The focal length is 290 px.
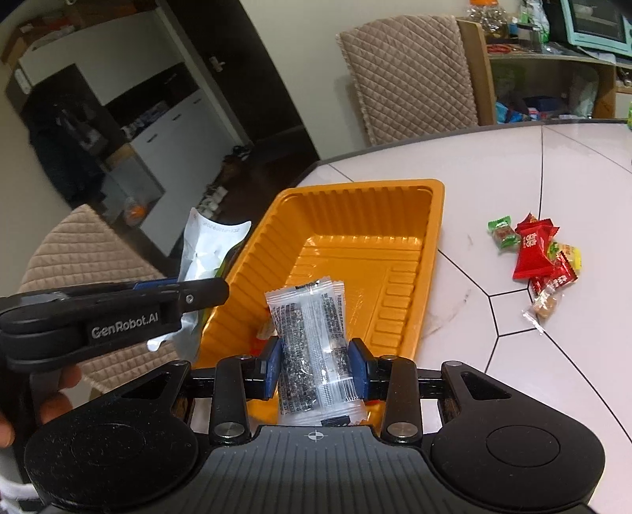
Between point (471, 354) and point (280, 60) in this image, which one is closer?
point (471, 354)

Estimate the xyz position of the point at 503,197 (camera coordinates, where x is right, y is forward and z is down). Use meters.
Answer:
(0.248, 0.325, -0.101)

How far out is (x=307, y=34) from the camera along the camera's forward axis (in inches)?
36.27

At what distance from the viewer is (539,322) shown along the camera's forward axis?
0.217 m

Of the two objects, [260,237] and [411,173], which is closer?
[260,237]

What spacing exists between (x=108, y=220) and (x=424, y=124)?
2116mm

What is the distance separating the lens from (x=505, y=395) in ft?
0.212

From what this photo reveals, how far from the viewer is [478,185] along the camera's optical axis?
35.6cm

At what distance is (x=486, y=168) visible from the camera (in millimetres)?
370

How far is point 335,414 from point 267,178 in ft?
7.764

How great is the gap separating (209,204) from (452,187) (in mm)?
2164

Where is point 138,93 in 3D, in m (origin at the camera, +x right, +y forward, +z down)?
(-1.452, 1.753, -1.468)

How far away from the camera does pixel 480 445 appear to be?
4.7cm

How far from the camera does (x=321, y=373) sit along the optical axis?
0.129 metres

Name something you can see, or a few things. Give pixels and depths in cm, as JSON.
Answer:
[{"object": "tray", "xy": [356, 190], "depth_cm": 33.5}]

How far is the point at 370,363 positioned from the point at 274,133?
317.3 cm

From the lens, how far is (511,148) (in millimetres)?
377

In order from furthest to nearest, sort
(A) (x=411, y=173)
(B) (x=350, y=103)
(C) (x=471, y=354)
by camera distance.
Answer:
(B) (x=350, y=103)
(A) (x=411, y=173)
(C) (x=471, y=354)
